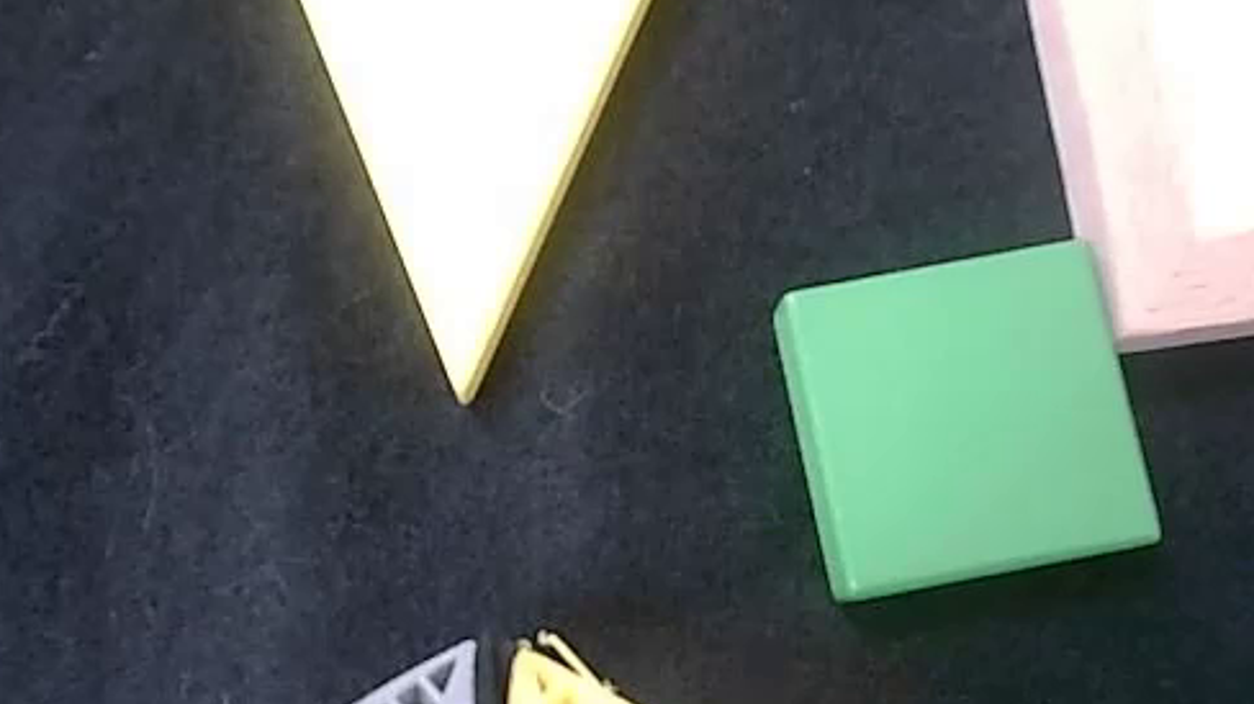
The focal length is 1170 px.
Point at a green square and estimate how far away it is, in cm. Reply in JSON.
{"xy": [962, 420], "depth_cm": 12.6}
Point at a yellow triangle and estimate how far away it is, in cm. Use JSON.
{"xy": [468, 91], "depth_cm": 13.7}
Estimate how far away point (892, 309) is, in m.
0.128
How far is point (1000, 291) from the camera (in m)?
0.127
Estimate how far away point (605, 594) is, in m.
0.133
